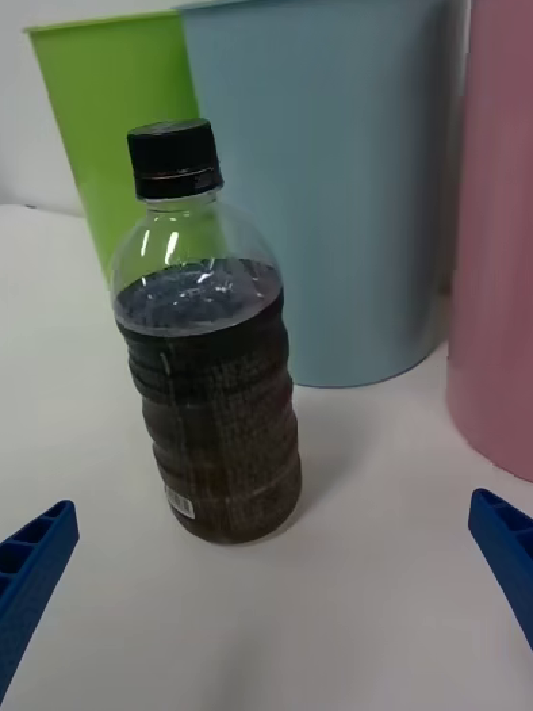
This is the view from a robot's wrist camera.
1. Am I right that the point at column 288, row 302 is closer to the camera than the point at column 83, row 522, or not? Format: JSON
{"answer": false}
2. Am I right that the point at column 382, row 381 is closer to the camera than the point at column 512, row 671, or not? Format: JSON
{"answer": false}
3. Am I right that the point at column 383, row 340 is closer to the camera than the point at column 329, row 513, or not? Format: JSON
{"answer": false}
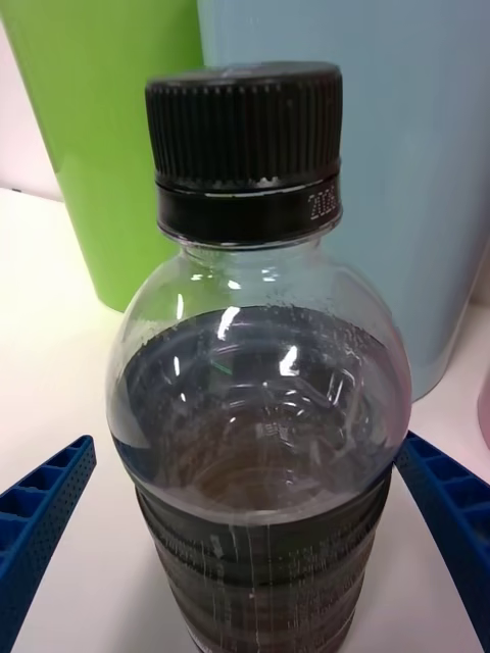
4. Am I right that the point at column 37, row 396 is closer to the camera than the point at column 262, row 136, or not? Format: JSON
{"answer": false}
5. Am I right that the point at column 453, row 109 is closer to the camera than the point at column 67, row 361, or not? Format: JSON
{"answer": true}
6. Am I right that the point at column 162, row 484 is closer to the camera than the point at column 97, row 81, or not? Format: JSON
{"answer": true}
